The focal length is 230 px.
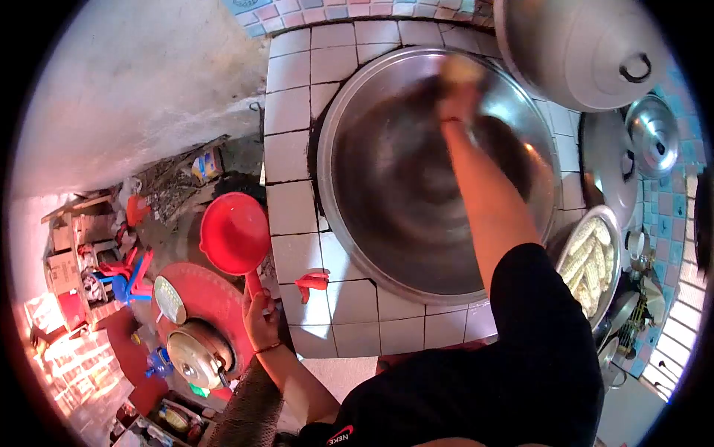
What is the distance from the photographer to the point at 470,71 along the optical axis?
0.41 meters

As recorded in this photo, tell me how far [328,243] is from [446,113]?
413 millimetres

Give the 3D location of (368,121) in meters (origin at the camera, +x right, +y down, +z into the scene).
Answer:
(0.013, -0.219, 0.452)

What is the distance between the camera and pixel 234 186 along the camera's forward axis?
3.735 feet

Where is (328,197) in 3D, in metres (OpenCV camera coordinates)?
(-0.063, -0.052, 0.421)

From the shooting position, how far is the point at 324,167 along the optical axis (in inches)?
16.32

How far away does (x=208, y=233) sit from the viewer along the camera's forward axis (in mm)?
448

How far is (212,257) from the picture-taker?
1.496 feet

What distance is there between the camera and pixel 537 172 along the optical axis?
17.52 inches

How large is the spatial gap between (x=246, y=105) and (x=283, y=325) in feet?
2.82

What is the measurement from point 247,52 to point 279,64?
169 mm

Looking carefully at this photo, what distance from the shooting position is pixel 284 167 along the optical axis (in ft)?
1.36

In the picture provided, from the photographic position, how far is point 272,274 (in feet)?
1.47

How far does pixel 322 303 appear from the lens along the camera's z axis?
0.45 metres

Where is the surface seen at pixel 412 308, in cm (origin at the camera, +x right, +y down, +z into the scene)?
(10.4, 17.5, 45.0)
